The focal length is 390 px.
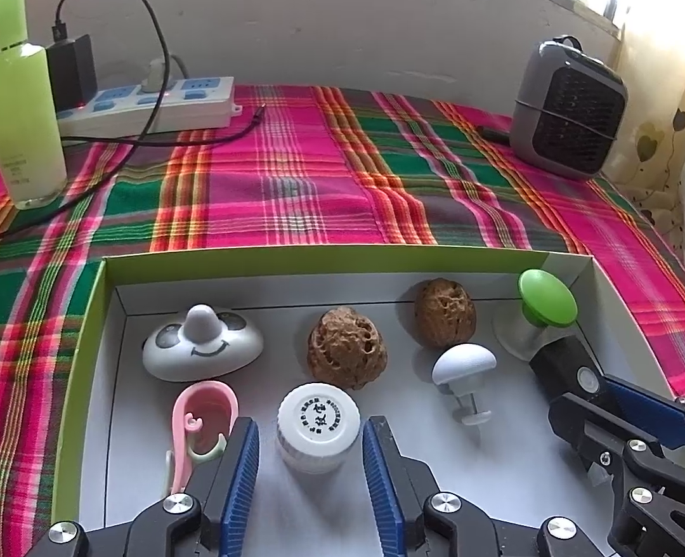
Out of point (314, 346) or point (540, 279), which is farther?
point (540, 279)

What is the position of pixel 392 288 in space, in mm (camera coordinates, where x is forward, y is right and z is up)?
(174, 23, -4)

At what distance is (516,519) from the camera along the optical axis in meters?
0.118

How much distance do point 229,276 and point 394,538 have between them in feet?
0.375

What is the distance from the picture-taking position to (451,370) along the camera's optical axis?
0.456 feet

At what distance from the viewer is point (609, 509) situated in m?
0.122

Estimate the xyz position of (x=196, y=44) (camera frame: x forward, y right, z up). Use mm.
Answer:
(401, -171, 299)

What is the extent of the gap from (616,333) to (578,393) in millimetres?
60

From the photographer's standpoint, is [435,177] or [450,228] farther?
[435,177]

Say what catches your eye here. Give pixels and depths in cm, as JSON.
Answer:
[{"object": "small white-capped jar", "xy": [319, 427], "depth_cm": 11.5}, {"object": "shallow white box", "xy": [101, 342], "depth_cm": 12.0}]

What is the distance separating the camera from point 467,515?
69mm

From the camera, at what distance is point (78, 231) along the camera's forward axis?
0.189 meters

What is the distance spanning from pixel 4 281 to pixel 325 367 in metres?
0.182

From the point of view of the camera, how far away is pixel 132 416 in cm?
12.2

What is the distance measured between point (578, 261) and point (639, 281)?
13.2 centimetres

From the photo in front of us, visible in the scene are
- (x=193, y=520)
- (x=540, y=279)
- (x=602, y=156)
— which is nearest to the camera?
(x=193, y=520)

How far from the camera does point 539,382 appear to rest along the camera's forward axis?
16.4 centimetres

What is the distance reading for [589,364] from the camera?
0.148 meters
